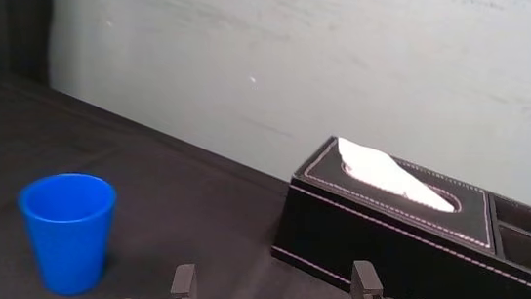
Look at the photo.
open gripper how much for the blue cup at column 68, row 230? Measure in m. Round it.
About 0.06 meters

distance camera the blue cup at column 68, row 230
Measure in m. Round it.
About 0.26 meters

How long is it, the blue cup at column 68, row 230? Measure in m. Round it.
About 0.10 meters

